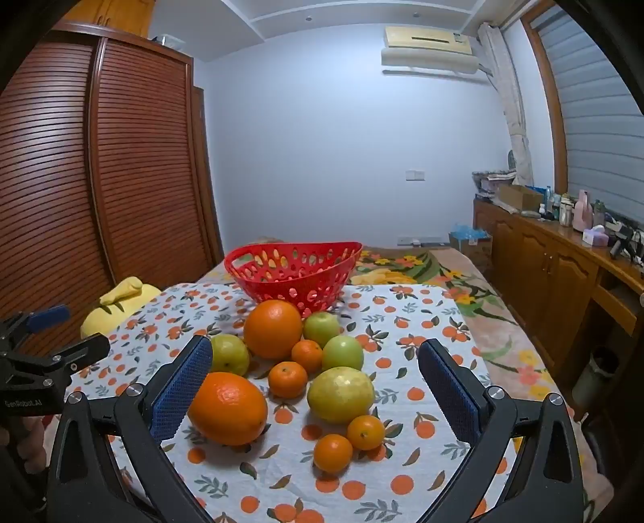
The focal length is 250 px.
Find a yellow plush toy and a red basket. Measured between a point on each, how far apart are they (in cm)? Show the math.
Yellow plush toy: at (131, 295), depth ≈ 71.4 cm
Red basket: at (314, 264), depth ≈ 53.7 cm
Gap in the image plane ≈ 67.8 cm
Depth gap = 71.4 − 53.7 = 17.7 cm
Distance = √(gap in the image plane² + depth gap²) = √(67.8² + 17.7²) = 70.1 cm
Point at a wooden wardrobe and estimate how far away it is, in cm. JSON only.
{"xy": [135, 186], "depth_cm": 86.5}
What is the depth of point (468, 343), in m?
0.297
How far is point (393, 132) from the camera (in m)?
1.872
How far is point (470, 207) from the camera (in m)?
1.971
